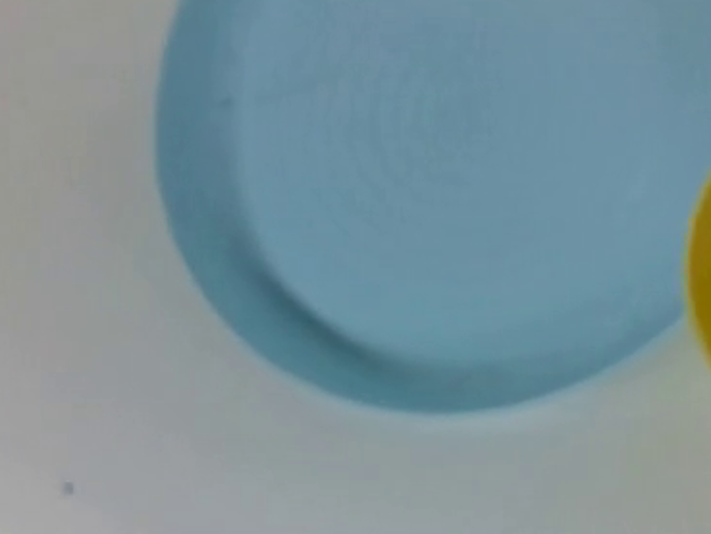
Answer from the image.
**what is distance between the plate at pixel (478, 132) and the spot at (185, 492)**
roughly 135 millimetres

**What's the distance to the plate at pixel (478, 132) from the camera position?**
roughly 328 millimetres

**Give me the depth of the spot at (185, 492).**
roughly 341 millimetres

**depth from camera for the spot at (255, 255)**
roughly 342 millimetres

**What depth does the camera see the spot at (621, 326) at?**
roughly 300 millimetres

